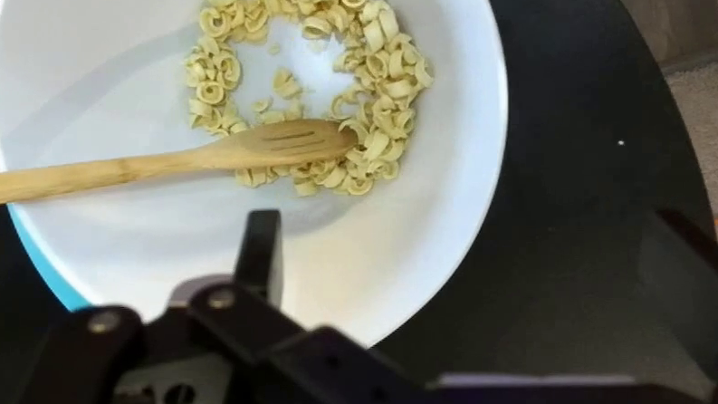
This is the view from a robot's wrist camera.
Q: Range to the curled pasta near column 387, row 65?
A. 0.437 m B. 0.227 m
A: A
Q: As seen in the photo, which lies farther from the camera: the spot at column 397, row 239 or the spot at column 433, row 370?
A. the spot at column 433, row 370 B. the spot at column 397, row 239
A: A
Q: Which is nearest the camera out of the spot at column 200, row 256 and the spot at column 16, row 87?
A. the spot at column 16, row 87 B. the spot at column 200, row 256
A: A
